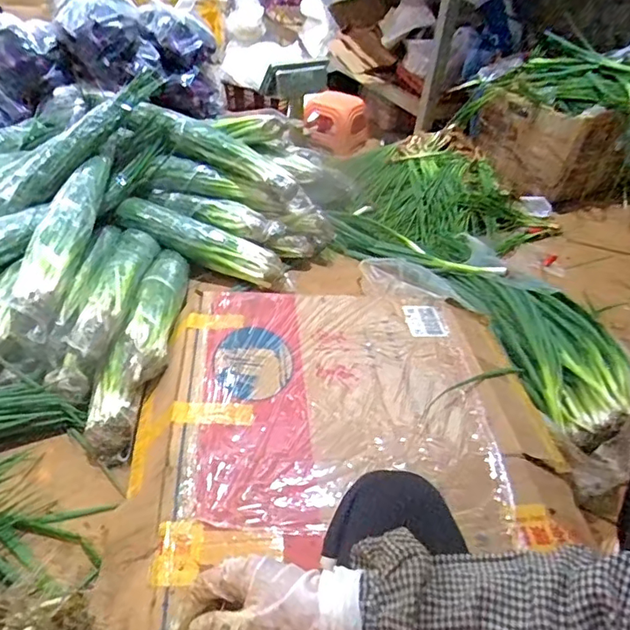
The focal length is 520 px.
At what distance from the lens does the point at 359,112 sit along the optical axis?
2368 mm

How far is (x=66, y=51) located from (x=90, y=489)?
171.5 cm

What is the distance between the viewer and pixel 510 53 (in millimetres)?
2049

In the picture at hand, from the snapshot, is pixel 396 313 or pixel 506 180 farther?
pixel 506 180

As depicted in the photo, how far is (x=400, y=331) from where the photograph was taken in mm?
1128

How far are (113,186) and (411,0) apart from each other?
156.2cm

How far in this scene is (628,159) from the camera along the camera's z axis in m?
1.943

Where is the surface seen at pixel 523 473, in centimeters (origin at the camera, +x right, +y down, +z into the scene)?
(34.3, 26.1, 85.5)

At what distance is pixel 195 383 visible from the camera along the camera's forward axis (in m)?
0.951

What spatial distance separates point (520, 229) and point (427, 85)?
0.721m

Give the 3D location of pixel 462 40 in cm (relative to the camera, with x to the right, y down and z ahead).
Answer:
(57.0, -105.7, 200.1)

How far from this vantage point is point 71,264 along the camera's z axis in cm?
113.6

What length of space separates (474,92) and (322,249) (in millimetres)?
920

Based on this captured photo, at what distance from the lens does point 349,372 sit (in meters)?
1.002

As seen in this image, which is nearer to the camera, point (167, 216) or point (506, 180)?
point (167, 216)

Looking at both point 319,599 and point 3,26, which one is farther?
point 3,26

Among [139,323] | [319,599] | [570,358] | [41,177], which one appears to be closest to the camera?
[319,599]

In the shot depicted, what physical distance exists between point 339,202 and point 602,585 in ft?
5.012

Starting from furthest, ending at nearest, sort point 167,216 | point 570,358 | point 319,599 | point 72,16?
point 72,16
point 167,216
point 570,358
point 319,599

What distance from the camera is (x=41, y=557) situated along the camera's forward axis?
845mm

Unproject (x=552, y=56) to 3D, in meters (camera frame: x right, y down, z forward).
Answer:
(0.878, -0.956, 1.919)

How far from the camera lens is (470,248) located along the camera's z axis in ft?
5.313

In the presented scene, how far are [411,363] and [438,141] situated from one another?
121.1cm
